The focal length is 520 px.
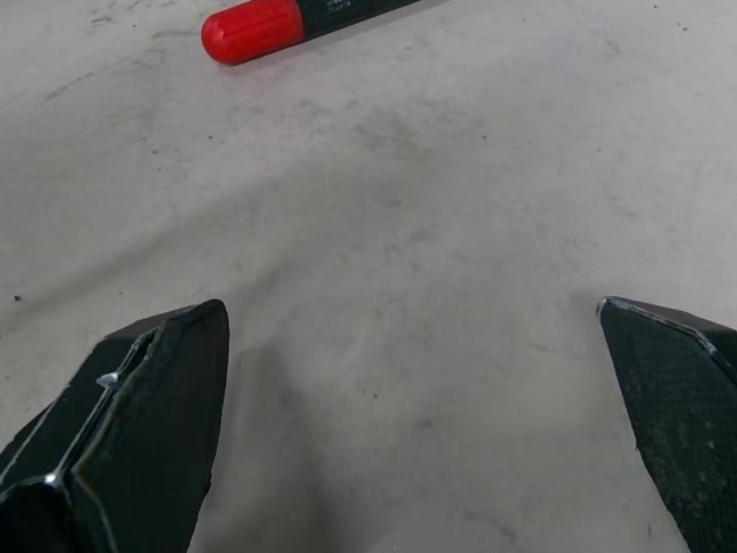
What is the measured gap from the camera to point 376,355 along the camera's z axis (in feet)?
0.342

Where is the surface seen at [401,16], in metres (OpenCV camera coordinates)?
(0.012, -0.092, 0.182)

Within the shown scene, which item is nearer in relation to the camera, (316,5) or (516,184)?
(516,184)

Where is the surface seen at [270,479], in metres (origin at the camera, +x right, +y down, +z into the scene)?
(-0.017, 0.035, 0.091)

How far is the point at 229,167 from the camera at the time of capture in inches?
5.49

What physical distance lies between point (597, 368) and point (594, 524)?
0.094 feet

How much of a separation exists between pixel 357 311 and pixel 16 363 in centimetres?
7.2

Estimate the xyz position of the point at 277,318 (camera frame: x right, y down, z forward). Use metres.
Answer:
(-0.019, 0.009, 0.110)

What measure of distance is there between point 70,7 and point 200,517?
213 mm

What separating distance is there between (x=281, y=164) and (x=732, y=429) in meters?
0.111

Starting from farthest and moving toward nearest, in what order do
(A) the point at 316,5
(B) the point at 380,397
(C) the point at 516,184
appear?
(A) the point at 316,5, (C) the point at 516,184, (B) the point at 380,397

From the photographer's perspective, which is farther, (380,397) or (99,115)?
(99,115)

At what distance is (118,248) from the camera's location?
124mm

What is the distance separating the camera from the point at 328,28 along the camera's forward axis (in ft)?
0.585

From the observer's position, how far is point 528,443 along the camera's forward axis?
0.305 ft

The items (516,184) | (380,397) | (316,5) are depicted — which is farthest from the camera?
(316,5)

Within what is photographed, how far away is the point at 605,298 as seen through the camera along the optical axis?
104 mm

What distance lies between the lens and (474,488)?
89 mm

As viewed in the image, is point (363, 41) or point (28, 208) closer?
point (28, 208)

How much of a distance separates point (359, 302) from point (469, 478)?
4.1cm

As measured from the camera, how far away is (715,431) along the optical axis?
70 mm

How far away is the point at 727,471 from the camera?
6.8cm

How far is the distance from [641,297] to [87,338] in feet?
0.381
